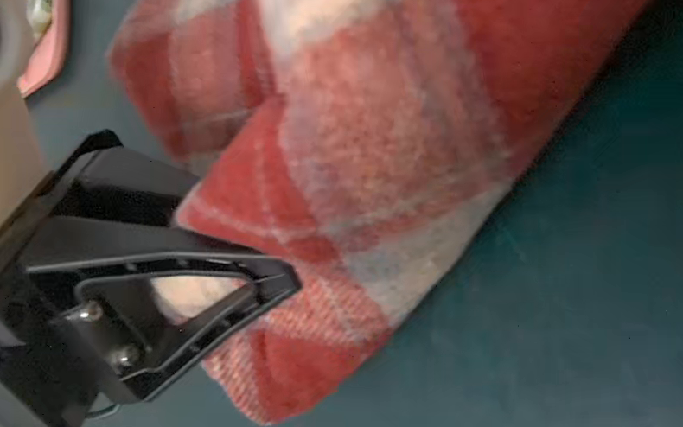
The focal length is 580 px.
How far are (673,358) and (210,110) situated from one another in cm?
14.3

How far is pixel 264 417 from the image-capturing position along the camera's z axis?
0.20 m

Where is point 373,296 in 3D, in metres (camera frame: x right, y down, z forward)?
(0.009, 0.023, 0.171)

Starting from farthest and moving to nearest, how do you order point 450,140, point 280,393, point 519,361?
1. point 280,393
2. point 519,361
3. point 450,140

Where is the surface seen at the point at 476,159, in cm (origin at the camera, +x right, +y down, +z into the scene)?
(3.2, -1.2, 14.4)

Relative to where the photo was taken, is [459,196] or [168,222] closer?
[459,196]

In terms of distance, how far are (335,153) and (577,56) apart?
0.181ft

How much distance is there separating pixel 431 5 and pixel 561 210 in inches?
2.76

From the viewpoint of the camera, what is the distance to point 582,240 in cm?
15.7

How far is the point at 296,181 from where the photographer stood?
144 millimetres

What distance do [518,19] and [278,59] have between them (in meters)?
0.05

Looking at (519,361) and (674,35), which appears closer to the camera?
(674,35)

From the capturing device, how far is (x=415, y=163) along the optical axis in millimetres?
141

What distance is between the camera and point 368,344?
0.608 feet

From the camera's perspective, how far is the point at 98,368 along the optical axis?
0.19 metres

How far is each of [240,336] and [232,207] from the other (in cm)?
5.2

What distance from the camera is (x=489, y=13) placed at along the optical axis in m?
0.12

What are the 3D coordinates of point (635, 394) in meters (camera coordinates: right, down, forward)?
(0.070, 0.041, 0.145)

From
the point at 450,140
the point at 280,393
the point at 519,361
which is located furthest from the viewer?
the point at 280,393

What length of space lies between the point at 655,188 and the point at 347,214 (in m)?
0.07

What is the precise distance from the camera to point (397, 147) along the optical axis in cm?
13.8

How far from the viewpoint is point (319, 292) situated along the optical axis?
0.17m
